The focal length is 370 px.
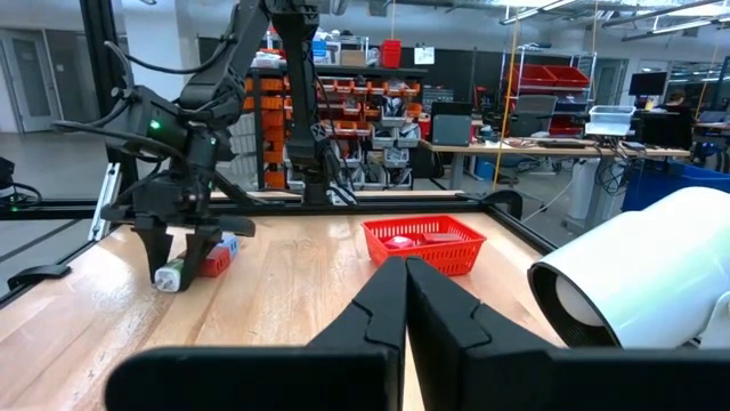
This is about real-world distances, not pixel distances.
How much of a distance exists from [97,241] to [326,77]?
2.013 metres

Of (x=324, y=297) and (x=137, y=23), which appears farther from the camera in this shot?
(x=137, y=23)

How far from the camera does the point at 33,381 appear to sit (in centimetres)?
32.2

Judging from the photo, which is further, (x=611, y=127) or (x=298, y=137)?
(x=611, y=127)

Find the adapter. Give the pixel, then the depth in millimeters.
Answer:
(171, 276), 460 millimeters

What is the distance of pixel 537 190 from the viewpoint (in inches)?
156.91

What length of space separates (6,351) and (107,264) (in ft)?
0.595

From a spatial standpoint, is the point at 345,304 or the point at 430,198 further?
the point at 430,198

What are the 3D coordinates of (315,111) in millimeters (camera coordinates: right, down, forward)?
(-95, -180, 694)

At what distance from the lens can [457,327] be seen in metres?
0.063

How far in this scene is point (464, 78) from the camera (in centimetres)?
452.8

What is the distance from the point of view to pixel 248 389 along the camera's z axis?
0.113 feet

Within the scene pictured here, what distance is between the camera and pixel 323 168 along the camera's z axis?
746 millimetres

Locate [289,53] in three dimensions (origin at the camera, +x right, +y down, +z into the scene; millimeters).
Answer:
(-134, -269, 643)

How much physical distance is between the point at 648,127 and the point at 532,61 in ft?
7.330

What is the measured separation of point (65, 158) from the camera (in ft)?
13.264

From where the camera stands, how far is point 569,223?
3.174m

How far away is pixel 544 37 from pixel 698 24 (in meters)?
1.746
